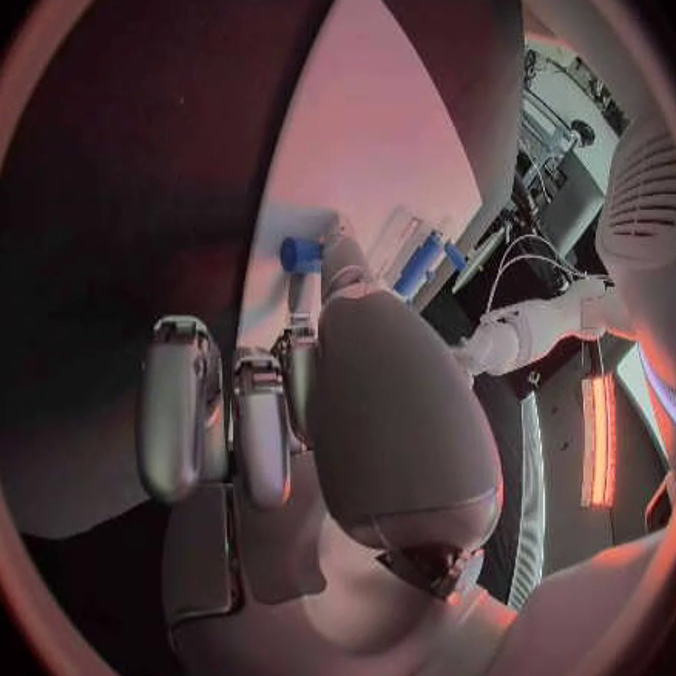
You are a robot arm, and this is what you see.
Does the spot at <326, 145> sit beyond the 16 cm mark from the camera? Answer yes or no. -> no
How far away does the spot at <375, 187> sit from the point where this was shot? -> The spot at <375, 187> sits about 11.3 cm away.
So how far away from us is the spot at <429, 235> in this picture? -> The camera is 17.2 cm from the spot at <429, 235>.
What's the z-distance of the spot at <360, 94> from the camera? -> The depth is 6.3 cm.
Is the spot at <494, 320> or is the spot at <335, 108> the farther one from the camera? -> The spot at <494, 320> is further away.
